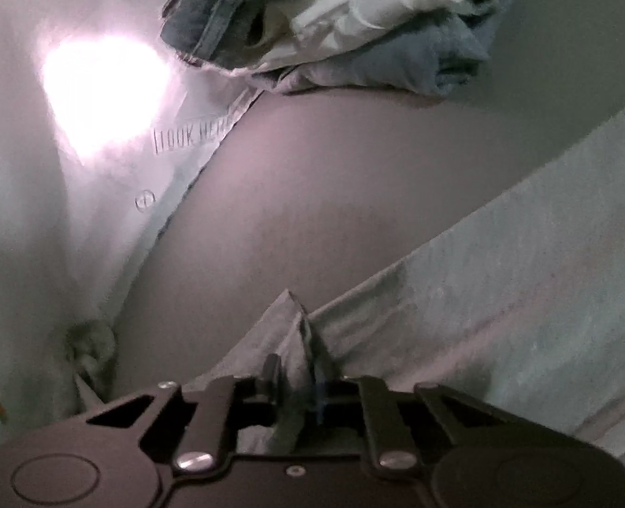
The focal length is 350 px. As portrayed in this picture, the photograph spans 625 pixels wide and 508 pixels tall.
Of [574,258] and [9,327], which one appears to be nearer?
[574,258]

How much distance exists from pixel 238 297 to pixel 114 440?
185 millimetres

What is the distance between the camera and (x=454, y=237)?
0.470ft

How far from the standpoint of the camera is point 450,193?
15.4 centimetres

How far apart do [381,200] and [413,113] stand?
6.5 centimetres

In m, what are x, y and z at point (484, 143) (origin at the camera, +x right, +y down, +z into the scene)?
(0.085, -0.055, 0.151)

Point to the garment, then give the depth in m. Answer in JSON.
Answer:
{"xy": [524, 270], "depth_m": 0.115}

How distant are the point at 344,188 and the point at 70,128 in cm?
38.1

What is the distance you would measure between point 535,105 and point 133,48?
0.45 m

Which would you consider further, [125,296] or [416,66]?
[125,296]

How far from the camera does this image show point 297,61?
8.49 inches

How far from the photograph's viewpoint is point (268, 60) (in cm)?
21.8

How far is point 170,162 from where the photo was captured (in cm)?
43.9

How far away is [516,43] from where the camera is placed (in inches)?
6.22

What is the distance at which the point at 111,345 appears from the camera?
0.40 metres

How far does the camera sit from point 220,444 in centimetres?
5.9

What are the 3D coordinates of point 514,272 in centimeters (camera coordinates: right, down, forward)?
(7.8, 0.6, 11.8)
